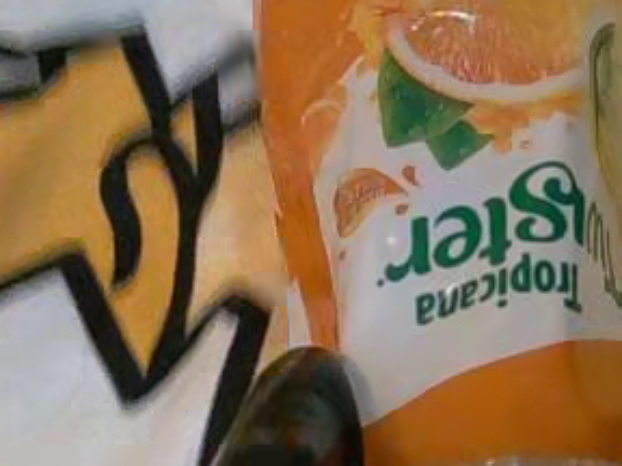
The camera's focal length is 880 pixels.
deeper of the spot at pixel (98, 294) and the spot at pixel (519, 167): the spot at pixel (98, 294)
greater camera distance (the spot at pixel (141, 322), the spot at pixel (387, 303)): the spot at pixel (141, 322)
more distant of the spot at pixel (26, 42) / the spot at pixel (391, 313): the spot at pixel (26, 42)
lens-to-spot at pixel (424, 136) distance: 4.1 in
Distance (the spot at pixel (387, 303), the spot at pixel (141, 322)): 2.5 in
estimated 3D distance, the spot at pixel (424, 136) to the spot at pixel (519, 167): 0.5 in
